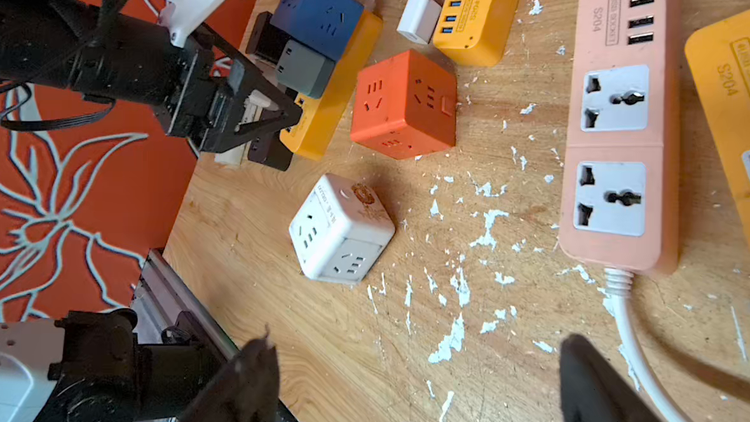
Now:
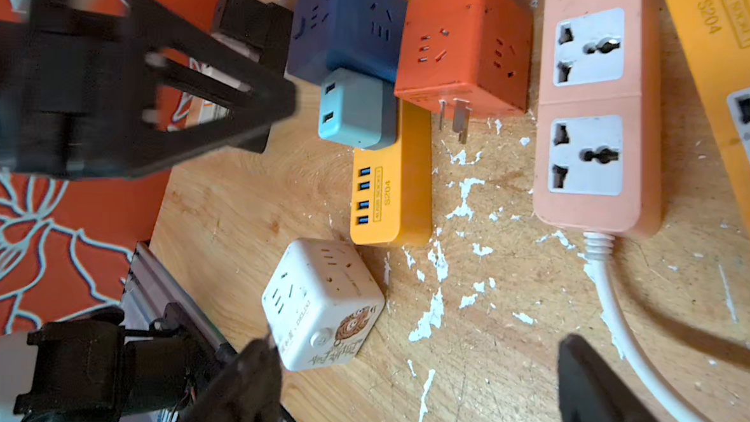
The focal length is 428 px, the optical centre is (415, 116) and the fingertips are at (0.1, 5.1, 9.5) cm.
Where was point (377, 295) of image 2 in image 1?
[398, 315]
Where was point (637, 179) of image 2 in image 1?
[658, 222]
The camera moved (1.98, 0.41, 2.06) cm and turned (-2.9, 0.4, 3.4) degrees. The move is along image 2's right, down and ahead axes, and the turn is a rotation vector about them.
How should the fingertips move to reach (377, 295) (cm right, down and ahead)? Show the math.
Same point in image 1: (398, 315)
Lens distortion: small
Without the rotation = (398, 315) rotated by (2.9, -0.4, -3.4) degrees = (406, 290)
Shift in x = 406 - 377 = 29 px
Pixels from centre = 406 - 415 = -9 px
Depth = (focal length × move right - pixels from centre × move ahead) / shift = (428 × 1.98 - (-9) × 2.06) / 29 = (847.44 - (-18.54)) / 29 = 865.98 / 29 = 29.9 cm
Right of the camera ≈ -2.6 cm
Down from the camera ≈ 11.6 cm
From the fingertips = (right, down, depth) - fingertips = (-2.6, 11.6, 29.9) - (0.1, 5.1, 9.5) = (-2.7, 6.5, 20.4) cm
Between the fingers? no
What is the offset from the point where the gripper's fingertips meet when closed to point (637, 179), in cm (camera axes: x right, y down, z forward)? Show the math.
Same point in image 1: (658, 222)
Lens distortion: small
Without the rotation = (658, 222) rotated by (2.9, -0.4, -3.4) degrees = (657, 185)
Shift in x = 657 - 637 = 20 px
Pixels from centre = 657 - 415 = 242 px
Depth = (focal length × move right - pixels from centre × move ahead) / shift = (428 × 1.98 - 242 × 2.06) / 20 = (847.44 - 498.52) / 20 = 348.92 / 20 = 17.4 cm
Right of the camera ≈ 9.1 cm
Down from the camera ≈ 2.4 cm
From the fingertips = (right, down, depth) - fingertips = (9.1, 2.4, 17.4) - (0.1, 5.1, 9.5) = (9.0, -2.7, 7.9) cm
Between the fingers? no
